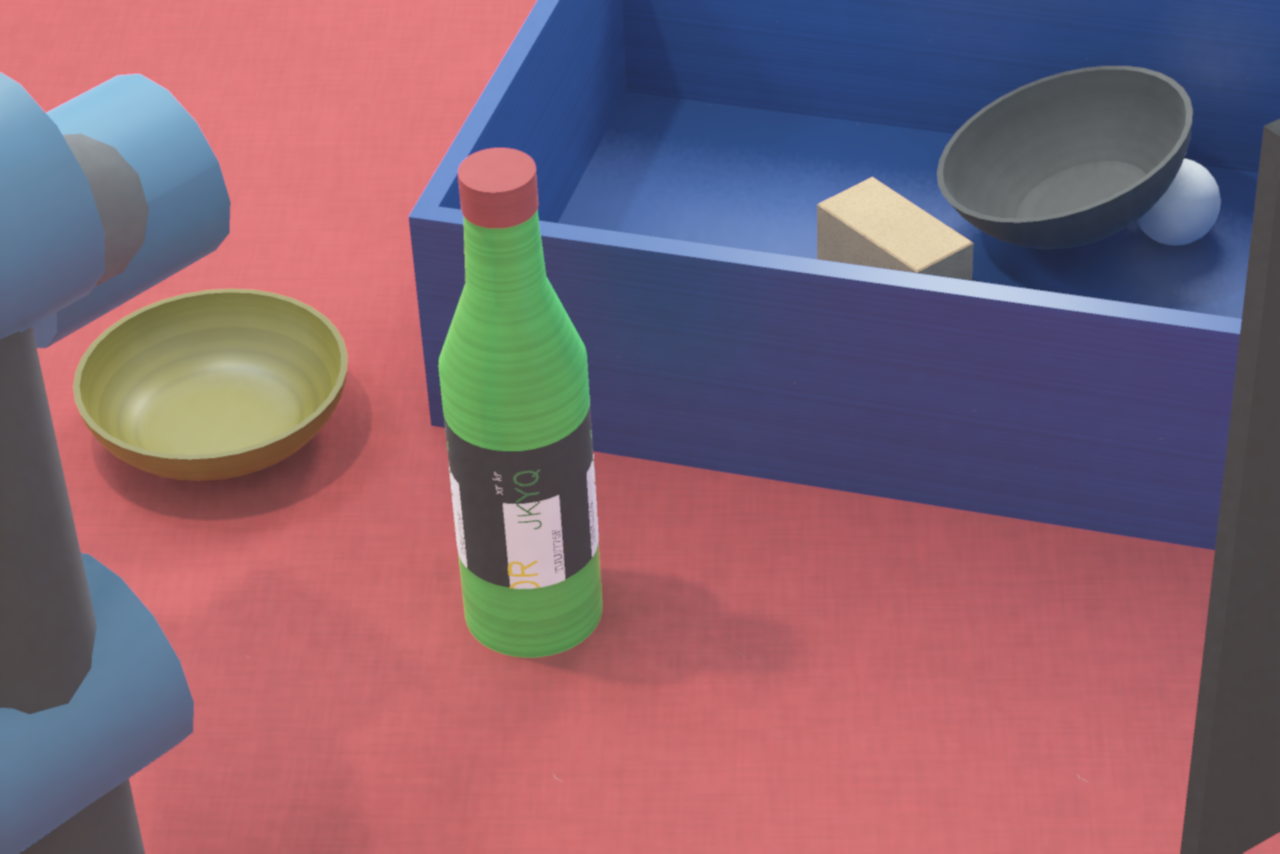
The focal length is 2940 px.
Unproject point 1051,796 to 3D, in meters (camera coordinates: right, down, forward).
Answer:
(0.165, 0.148, 1.179)

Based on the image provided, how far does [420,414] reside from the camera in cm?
138.2

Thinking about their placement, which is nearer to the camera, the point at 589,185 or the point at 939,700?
the point at 939,700

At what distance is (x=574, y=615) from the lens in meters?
1.246

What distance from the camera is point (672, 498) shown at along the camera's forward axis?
1.328m

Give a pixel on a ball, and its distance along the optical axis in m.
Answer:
(1184, 207), 1.428 m

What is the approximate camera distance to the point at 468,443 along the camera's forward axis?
1.185 meters

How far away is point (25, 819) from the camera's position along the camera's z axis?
37.06 inches

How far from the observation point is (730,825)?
117.3cm

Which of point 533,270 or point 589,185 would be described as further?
point 589,185

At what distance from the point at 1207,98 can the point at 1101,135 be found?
2.47 inches

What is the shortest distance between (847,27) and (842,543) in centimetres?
33.8

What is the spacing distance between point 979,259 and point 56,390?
1.493ft

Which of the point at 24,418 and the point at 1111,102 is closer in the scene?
the point at 24,418

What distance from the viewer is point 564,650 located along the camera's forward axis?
4.115 ft

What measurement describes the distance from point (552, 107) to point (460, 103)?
146 mm

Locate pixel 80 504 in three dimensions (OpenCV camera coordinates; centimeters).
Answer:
(-25.6, 3.5, 134.1)

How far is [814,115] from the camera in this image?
5.112 feet
